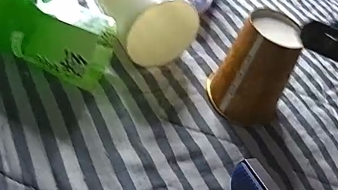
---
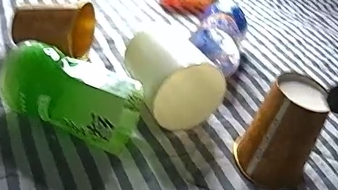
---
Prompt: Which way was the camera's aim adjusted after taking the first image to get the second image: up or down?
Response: up

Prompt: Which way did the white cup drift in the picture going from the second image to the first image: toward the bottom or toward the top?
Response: toward the top

